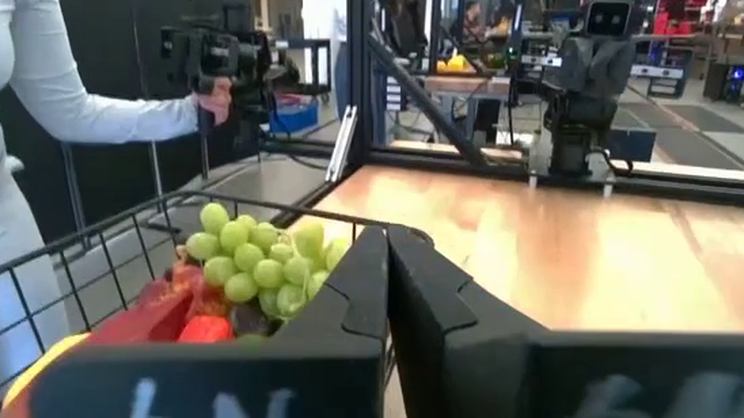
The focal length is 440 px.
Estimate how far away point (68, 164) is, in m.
2.469
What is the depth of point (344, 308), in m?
0.066
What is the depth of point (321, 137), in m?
0.925
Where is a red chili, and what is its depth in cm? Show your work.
Pixel: (208, 329)
Edges: (183, 329), (232, 329)
Size in the image = 232 − 183 = 49 px
Real size ≈ 3.0 cm
Depth = focal length × real size ÷ size in the image = 440 × 3.0 ÷ 49 = 26.9 cm
